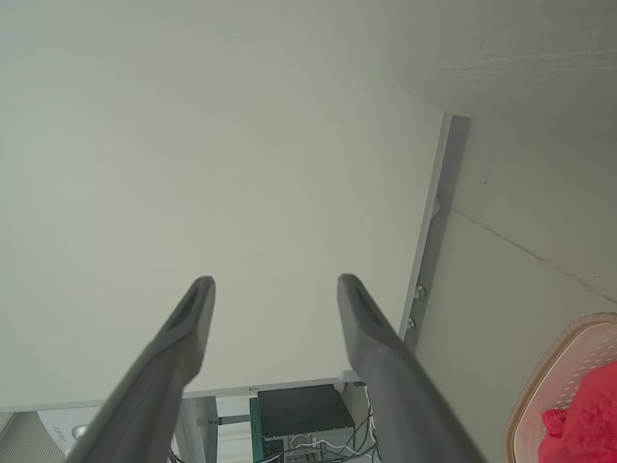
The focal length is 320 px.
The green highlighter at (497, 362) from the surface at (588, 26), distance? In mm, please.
not in view
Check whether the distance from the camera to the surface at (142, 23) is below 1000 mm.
yes
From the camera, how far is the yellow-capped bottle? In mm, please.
yellow-capped bottle not visible
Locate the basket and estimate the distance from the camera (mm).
(570, 360), 386 mm
